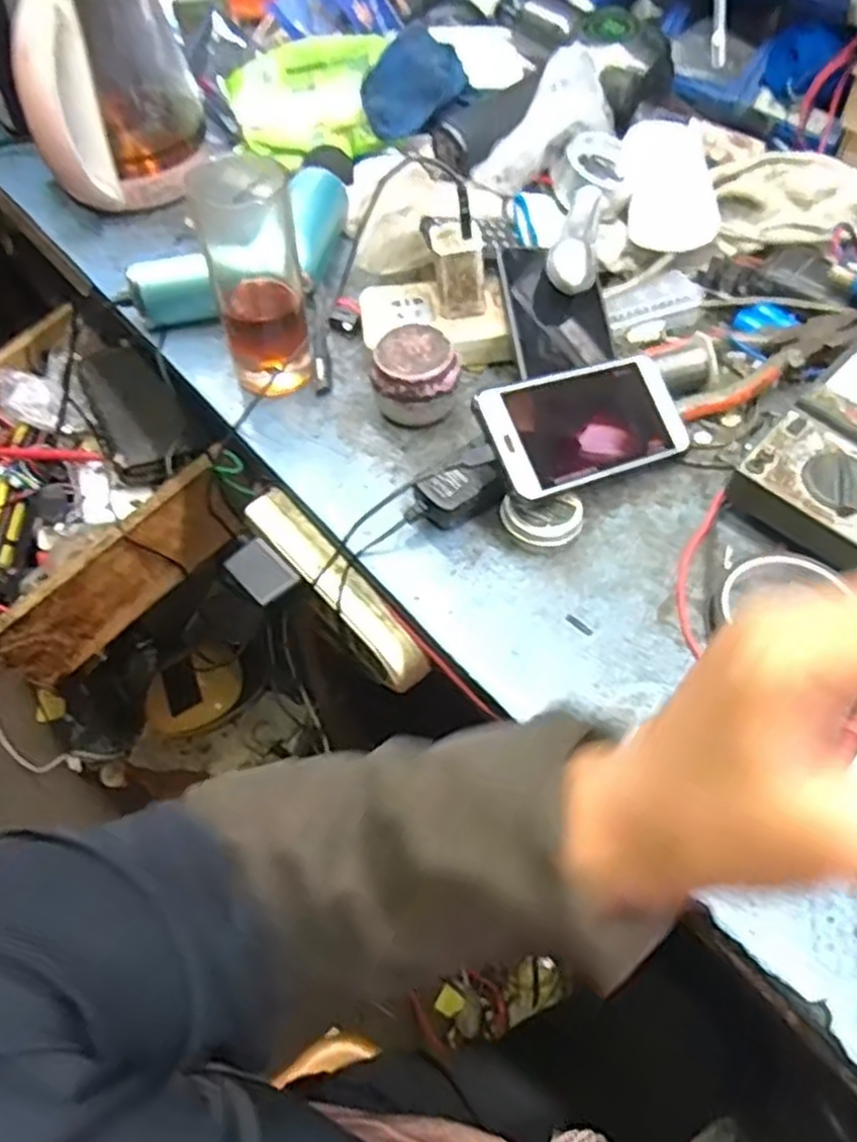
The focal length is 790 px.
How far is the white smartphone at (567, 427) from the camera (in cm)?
52.2
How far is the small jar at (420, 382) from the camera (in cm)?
56.3
